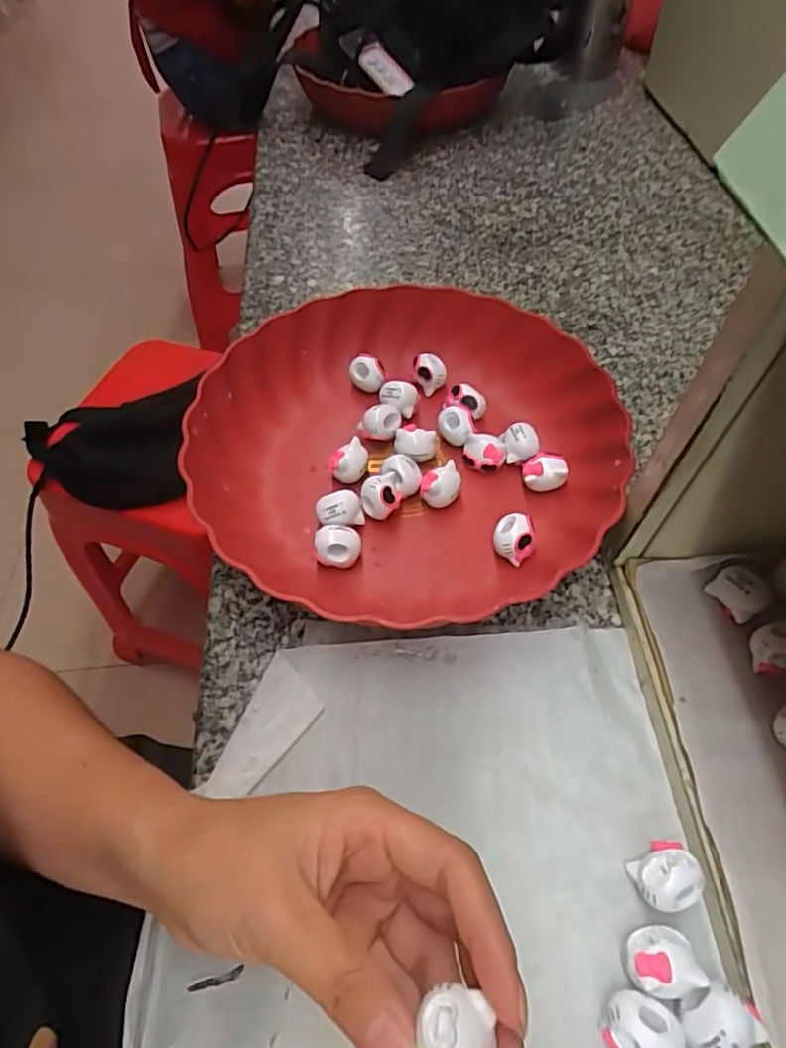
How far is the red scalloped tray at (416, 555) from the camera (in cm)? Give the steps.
Edges: (179, 456), (632, 456)
True span ≈ 27.3 cm
Span in the image = 632 - 179 = 453 px
Focal length ≈ 580 px
Distance from the camera = focal length · true span / span in the image = 580 · 27.3 / 453 = 35.0 cm
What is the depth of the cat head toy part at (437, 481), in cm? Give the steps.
Edges: (447, 460), (447, 507)
True span ≈ 2.7 cm
Span in the image = 507 - 460 = 47 px
Distance from the camera = focal length · true span / span in the image = 580 · 2.7 / 47 = 33.3 cm
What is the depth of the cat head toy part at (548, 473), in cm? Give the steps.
Edges: (521, 473), (568, 473)
True span ≈ 2.8 cm
Span in the image = 568 - 521 = 47 px
Distance from the camera = focal length · true span / span in the image = 580 · 2.8 / 47 = 34.6 cm
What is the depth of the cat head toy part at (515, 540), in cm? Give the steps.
Edges: (514, 512), (514, 566)
True span ≈ 3.0 cm
Span in the image = 566 - 512 = 54 px
Distance from the camera = focal length · true span / span in the image = 580 · 3.0 / 54 = 32.2 cm
